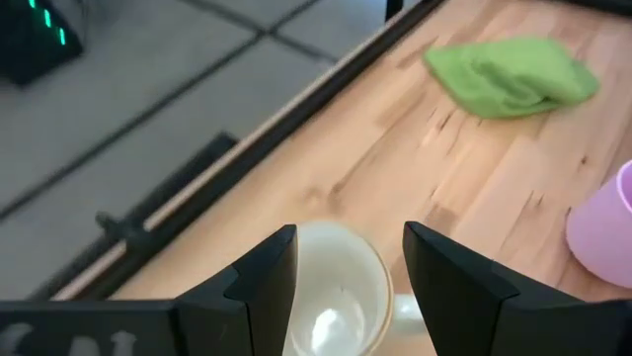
(1) Would rotating the camera to the left push the light purple mug located at (x=599, y=219) further from the centre of view?
Solution: Yes
(2) Which way should the light purple mug located at (x=599, y=219) slide to get farther from the centre of the photo, left or right?
Solution: Right
